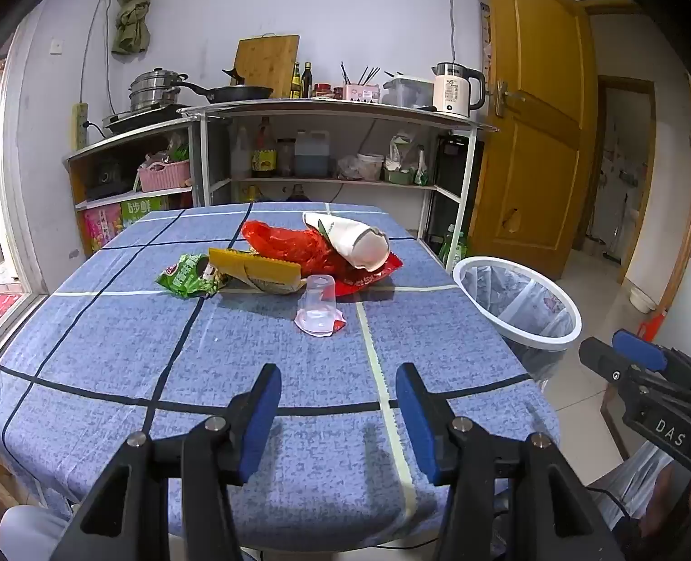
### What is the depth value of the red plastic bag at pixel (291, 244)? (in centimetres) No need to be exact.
~26 cm.

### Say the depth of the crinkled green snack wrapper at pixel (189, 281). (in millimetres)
~278 mm.

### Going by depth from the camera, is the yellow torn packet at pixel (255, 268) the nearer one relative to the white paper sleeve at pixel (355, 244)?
Yes.

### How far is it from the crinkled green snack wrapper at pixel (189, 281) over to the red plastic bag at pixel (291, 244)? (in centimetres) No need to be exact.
~13 cm.

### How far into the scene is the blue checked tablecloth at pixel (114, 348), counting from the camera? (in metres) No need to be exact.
~0.19 m.

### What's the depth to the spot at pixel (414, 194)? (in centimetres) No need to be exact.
~143 cm.

